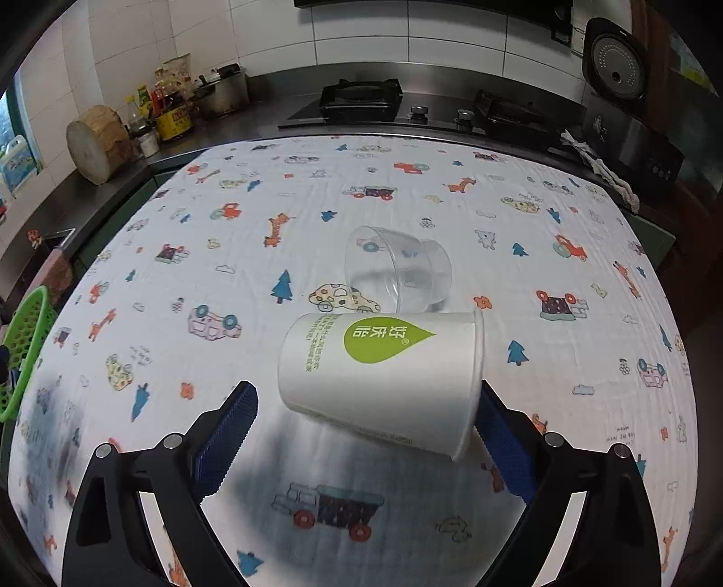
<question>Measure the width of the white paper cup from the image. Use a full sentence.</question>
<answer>The span of the white paper cup from edge to edge is 5.2cm.</answer>
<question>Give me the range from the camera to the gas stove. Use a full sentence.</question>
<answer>From where the picture was taken, the gas stove is about 59.2cm away.</answer>
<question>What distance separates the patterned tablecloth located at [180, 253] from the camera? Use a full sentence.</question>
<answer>From where the picture was taken, the patterned tablecloth is about 25.0cm away.</answer>
